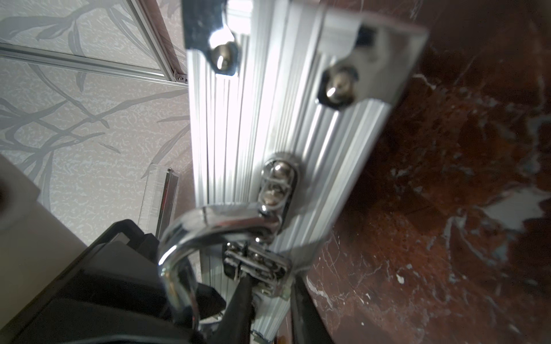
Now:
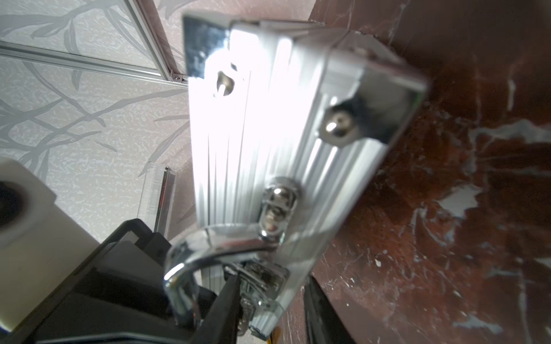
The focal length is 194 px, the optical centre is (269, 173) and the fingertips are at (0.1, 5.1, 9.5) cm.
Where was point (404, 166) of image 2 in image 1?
[433, 166]
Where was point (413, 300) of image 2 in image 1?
[449, 329]
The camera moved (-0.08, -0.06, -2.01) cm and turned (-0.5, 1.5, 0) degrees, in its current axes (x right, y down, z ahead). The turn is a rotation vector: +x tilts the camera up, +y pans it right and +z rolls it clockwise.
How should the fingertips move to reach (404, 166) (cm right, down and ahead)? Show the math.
Same point in image 1: (433, 166)
Lens distortion: small
Without the rotation = (433, 166) rotated by (0.5, -1.5, 0) degrees = (425, 164)
Parallax in x = 425 - 404 = 21 px
Pixels from centre = 425 - 269 = 156 px
Depth = (focal length * move right - pixels from centre * move ahead) / parallax = (194 * (-0.08) - 156 * (-2.01)) / 21 = (-15.52 - (-313.56)) / 21 = 298.04 / 21 = 14.2 cm
Right of the camera = (x - centre x) * depth / focal length = (404 - 269) * 14.2 / 194 = 9.9 cm
Down from the camera = (y - centre y) * depth / focal length = (166 - 173) * 14.2 / 194 = -0.5 cm
Offset = (right, down, depth) - fingertips = (9.9, -0.5, 14.2) - (0.1, 5.1, 9.5) = (9.8, -5.6, 4.7) cm
Between the fingers? no
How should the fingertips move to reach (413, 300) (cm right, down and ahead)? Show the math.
Same point in image 1: (449, 329)
Lens distortion: small
Without the rotation = (449, 329) rotated by (0.5, -1.5, 0) degrees = (439, 323)
Parallax in x = 439 - 413 = 26 px
Pixels from centre = 439 - 269 = 170 px
Depth = (focal length * move right - pixels from centre * move ahead) / parallax = (194 * (-0.08) - 170 * (-2.01)) / 26 = (-15.52 - (-341.7)) / 26 = 326.18 / 26 = 12.5 cm
Right of the camera: about 9.4 cm
Down from the camera: about 7.7 cm
Offset = (right, down, depth) - fingertips = (9.4, 7.7, 12.5) - (0.1, 5.1, 9.5) = (9.3, 2.6, 3.0) cm
Between the fingers? no
